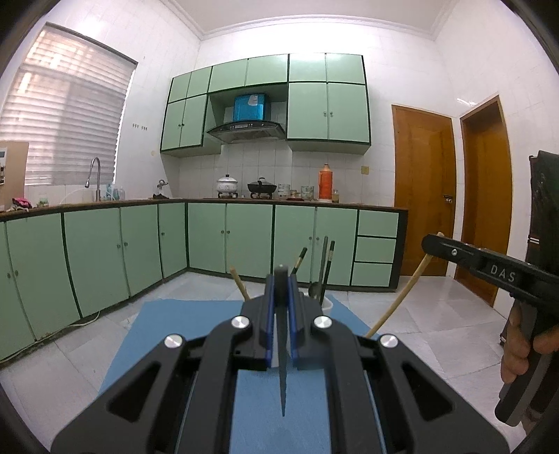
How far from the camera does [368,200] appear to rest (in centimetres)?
223.7

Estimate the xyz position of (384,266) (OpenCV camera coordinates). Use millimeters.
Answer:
(925, 322, 1757)

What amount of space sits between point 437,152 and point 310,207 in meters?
1.828

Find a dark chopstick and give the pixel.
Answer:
(282, 384)

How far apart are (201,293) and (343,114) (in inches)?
80.95

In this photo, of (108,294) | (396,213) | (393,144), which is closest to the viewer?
(108,294)

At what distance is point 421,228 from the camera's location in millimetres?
2156

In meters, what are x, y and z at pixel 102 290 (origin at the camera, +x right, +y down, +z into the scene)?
(-1.236, 0.414, 1.055)

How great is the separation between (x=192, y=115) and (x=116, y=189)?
117.5 centimetres

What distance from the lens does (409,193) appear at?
6.995ft

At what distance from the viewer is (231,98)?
2.151 metres

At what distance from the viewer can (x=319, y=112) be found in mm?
1783

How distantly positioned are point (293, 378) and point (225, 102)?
2772 mm

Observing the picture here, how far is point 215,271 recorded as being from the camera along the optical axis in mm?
2127

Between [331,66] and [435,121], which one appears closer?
[331,66]

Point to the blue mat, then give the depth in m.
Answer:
[185, 317], 0.473 m

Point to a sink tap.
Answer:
(98, 181)

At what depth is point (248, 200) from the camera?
1939 mm

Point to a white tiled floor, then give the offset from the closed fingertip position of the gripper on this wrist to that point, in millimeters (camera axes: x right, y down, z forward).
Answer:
(436, 314), offset (1265, 651, 1185)

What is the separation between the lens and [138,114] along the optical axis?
1.724 meters

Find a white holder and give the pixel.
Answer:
(327, 306)

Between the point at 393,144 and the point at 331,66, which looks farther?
the point at 393,144
